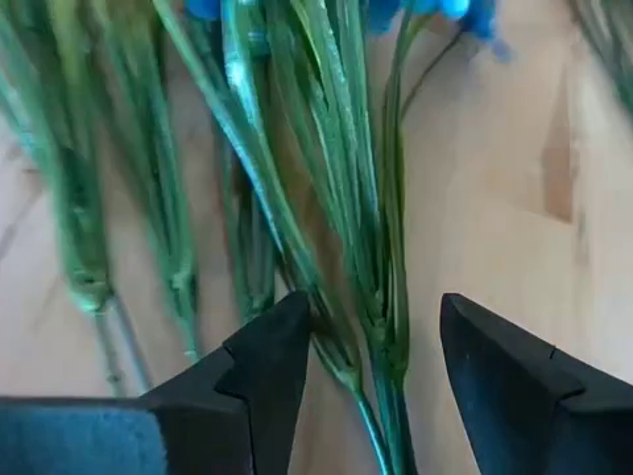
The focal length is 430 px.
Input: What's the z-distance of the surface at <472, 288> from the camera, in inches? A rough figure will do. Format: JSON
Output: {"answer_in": 5}
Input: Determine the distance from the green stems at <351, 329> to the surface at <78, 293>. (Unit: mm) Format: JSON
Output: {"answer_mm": 65}
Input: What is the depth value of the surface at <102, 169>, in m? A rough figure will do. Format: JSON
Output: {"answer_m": 0.11}
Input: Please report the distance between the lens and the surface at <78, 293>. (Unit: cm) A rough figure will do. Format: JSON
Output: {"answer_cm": 10}
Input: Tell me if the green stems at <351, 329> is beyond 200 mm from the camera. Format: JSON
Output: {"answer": false}
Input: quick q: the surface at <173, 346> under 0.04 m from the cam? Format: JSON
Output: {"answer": false}
